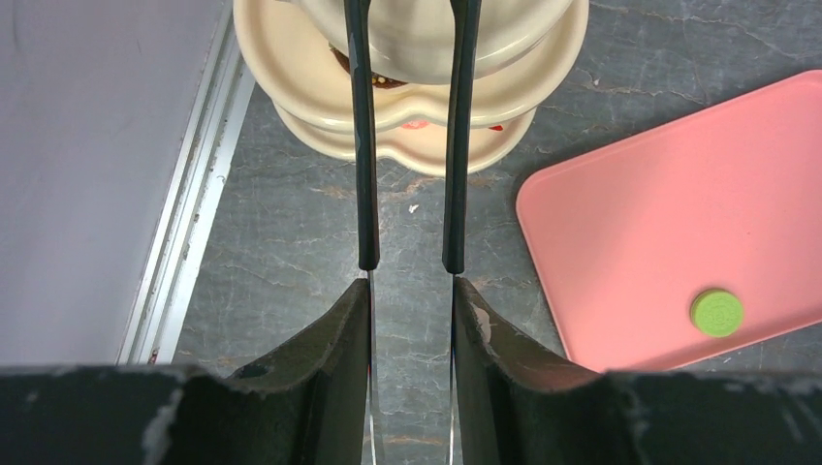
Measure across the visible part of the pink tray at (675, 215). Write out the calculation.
Physical span ≈ 22.0 cm
Edges: (663, 126), (741, 346)
Span in pixels = sqrt((741 - 663)^2 + (346 - 126)^2) = 233 px
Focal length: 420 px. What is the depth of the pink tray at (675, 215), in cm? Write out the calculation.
Distance from the camera = focal length * physical span / span in pixels = 420 * 22.0 / 233 = 39.7 cm
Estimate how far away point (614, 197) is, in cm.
39.0
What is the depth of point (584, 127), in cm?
38.9
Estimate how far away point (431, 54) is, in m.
0.15
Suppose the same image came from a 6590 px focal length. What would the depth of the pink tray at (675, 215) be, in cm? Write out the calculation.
Distance from the camera = focal length * physical span / span in pixels = 6590 * 22.0 / 233 = 622.2 cm
